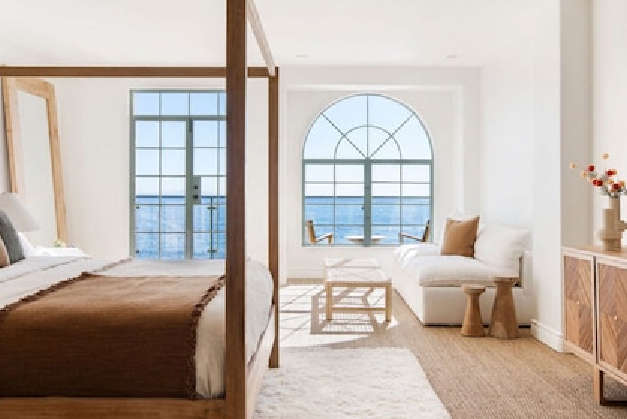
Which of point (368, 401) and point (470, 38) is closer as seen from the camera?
point (368, 401)

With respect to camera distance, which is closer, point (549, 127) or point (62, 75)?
point (62, 75)

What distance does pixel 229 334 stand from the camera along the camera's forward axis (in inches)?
80.0

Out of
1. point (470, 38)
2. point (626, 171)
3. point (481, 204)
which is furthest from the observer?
point (481, 204)

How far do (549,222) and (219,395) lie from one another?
133 inches

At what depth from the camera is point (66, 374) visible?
205 centimetres

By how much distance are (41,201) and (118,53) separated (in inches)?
72.2

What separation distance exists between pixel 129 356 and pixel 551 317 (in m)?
3.58

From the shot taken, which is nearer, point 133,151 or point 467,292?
point 467,292

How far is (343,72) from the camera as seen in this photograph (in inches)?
284

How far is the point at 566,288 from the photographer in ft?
11.8

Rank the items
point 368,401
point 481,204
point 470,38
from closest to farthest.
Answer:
point 368,401 → point 470,38 → point 481,204

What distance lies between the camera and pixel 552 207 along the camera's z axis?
453cm

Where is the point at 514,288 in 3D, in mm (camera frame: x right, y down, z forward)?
(1781, 699, 5251)

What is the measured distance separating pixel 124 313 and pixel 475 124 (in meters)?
6.02

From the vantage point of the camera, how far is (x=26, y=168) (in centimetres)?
622

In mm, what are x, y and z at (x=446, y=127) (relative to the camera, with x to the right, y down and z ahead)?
(1836, -1121, 8205)

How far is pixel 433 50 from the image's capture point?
6.39 meters

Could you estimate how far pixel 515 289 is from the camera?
5.19 metres

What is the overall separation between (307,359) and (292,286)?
3461mm

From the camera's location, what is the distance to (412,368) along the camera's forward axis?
384 cm

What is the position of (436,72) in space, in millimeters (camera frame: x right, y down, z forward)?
(1505, -1676, 7318)

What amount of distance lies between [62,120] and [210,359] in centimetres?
634
